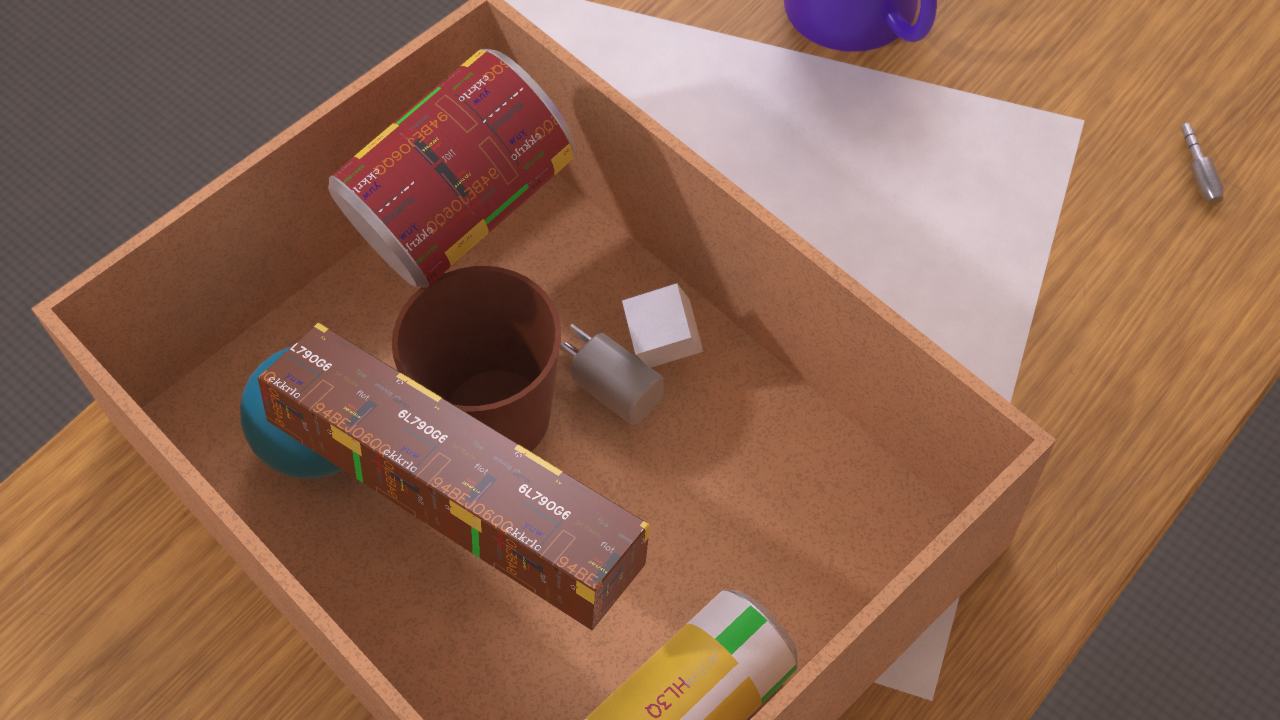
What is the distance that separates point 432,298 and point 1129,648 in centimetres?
120.5

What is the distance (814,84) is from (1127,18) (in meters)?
0.210

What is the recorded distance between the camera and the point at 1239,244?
903mm

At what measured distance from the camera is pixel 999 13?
99.8 cm

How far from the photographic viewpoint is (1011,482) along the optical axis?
0.699 metres

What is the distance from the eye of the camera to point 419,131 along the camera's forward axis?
0.763 metres

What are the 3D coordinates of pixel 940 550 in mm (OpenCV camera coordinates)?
(133, 84, 683)

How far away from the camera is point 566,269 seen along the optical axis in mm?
906

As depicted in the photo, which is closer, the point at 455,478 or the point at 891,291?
the point at 455,478

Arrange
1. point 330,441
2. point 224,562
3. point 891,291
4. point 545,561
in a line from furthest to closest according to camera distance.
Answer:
point 891,291
point 224,562
point 330,441
point 545,561

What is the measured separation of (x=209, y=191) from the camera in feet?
2.614

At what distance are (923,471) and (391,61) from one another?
36.2cm

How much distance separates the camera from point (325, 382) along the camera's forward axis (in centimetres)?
74.6

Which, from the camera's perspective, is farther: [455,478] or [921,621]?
[921,621]

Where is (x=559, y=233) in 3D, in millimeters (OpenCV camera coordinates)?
(-48, -75, 919)

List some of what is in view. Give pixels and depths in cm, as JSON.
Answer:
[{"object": "can", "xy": [453, 166], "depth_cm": 75.9}, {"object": "box", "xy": [456, 474], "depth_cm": 71.7}]

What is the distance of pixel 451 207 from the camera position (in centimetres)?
76.1
